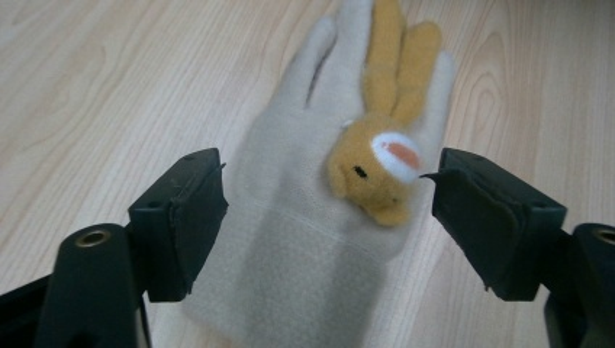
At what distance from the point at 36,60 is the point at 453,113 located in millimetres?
259

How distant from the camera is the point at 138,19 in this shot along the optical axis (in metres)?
0.209

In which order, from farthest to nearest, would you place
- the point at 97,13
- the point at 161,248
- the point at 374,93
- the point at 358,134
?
the point at 97,13, the point at 374,93, the point at 358,134, the point at 161,248

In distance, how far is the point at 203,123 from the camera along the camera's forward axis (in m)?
0.183

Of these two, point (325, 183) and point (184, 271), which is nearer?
point (184, 271)

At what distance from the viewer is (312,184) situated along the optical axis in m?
0.140

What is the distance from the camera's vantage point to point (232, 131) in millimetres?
182

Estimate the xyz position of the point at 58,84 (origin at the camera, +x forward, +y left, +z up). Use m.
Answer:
(0.188, 0.150, 0.054)

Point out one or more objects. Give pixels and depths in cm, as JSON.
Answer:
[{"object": "small tan plush animal", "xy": [377, 170], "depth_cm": 12.0}, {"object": "beige fleece glove", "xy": [290, 239], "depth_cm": 13.9}]

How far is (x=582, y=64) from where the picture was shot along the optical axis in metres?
0.211

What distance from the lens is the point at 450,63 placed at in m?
0.186

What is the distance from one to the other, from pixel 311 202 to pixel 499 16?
202 mm

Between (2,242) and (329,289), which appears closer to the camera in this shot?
(329,289)

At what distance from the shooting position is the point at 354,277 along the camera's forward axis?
13.7 centimetres

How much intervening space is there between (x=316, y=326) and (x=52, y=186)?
15.5 centimetres

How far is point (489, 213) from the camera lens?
78 mm

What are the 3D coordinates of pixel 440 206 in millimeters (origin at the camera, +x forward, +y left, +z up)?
(101, -42, -10)

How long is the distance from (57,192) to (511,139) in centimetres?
25.7
